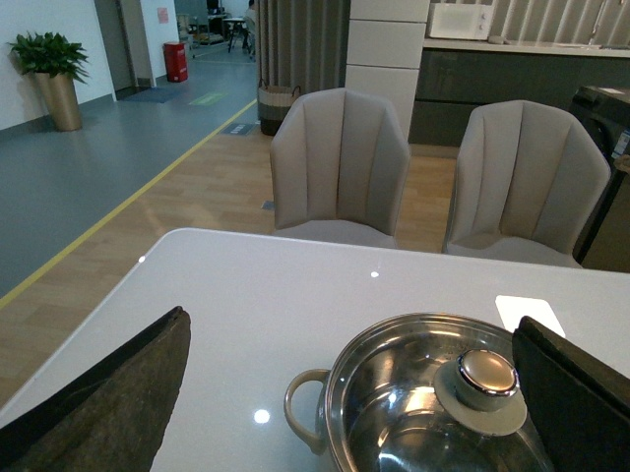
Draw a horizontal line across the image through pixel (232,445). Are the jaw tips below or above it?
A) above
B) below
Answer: A)
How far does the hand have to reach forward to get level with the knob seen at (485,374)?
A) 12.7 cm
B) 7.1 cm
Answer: A)
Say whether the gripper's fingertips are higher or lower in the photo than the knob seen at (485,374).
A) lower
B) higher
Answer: B)
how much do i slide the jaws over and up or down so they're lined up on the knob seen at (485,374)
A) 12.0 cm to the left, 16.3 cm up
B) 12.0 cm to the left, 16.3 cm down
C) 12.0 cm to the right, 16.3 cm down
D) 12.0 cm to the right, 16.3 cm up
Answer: C)
